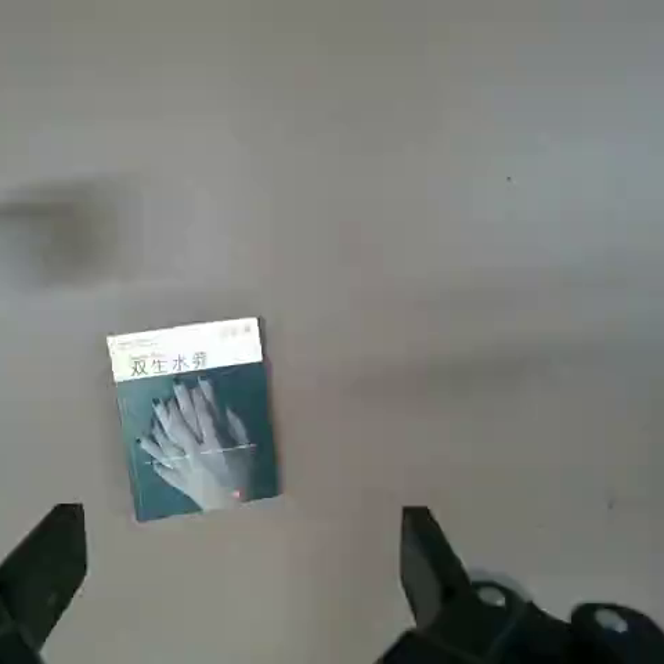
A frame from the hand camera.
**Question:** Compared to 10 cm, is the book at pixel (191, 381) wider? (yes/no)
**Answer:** Yes

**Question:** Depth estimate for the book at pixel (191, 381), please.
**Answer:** Roughly 593 mm

